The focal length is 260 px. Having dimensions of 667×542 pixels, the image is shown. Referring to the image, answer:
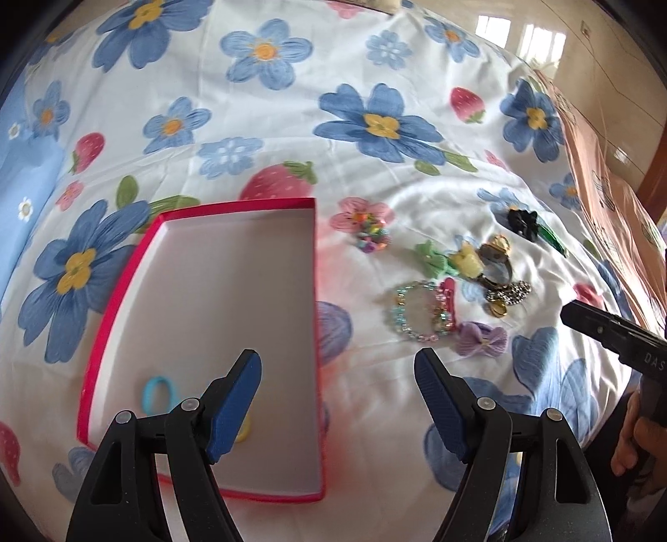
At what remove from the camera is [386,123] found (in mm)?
465

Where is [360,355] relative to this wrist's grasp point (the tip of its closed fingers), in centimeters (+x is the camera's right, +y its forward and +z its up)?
(1.8, 6.9, -2.0)

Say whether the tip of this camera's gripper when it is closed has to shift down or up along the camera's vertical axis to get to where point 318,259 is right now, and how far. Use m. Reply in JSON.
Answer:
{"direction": "up", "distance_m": 0.061}

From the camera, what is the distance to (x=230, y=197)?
1.088ft

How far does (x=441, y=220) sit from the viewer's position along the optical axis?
0.32m

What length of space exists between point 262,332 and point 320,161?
28.8cm

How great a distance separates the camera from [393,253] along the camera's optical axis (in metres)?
0.28

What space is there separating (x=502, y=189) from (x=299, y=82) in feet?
1.52

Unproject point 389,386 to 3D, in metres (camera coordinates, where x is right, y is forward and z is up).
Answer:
(0.039, 0.183, -0.077)

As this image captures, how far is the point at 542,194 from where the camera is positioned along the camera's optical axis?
0.52 meters

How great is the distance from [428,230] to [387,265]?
0.09 metres

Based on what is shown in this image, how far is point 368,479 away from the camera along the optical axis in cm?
13.4

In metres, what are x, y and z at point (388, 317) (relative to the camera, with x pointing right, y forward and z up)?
(0.045, 0.227, -0.029)

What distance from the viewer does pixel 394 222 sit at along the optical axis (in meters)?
0.31

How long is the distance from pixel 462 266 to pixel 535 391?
0.15 meters

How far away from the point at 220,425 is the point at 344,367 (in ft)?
0.44

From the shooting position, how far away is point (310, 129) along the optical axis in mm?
429

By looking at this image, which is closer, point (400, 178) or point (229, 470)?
point (229, 470)

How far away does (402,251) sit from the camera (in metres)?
0.28

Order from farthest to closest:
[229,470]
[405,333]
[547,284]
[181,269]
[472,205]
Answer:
[472,205] → [547,284] → [181,269] → [405,333] → [229,470]

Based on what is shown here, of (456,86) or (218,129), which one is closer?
(218,129)

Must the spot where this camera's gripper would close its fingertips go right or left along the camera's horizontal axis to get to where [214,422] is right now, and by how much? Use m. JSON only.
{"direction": "left", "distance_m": 0.038}

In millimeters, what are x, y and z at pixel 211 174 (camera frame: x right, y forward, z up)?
(-204, 356, 179)

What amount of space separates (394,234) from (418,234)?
0.03m

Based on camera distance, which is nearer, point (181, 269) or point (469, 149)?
point (181, 269)

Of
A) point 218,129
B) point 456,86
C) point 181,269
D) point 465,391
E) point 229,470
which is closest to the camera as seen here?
point 465,391

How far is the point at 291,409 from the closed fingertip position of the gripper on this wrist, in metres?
0.08
